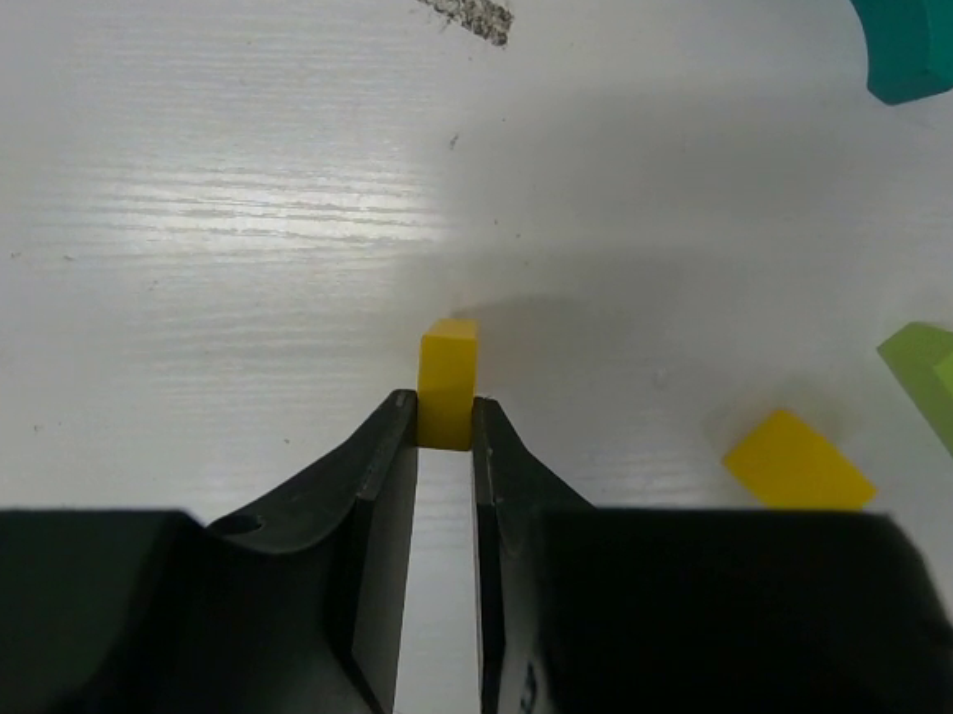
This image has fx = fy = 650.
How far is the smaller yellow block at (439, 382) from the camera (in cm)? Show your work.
Physical size ≈ 1.2 cm
Endpoints: (418, 381), (473, 386)
Size in pixels = √((473 − 418)² + (386 − 381)²) = 55 px
Depth = focal length × physical size / size in pixels = 650 × 1.2 / 55 = 14.2 cm
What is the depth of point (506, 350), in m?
0.196
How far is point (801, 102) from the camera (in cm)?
18.1
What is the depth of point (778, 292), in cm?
19.2
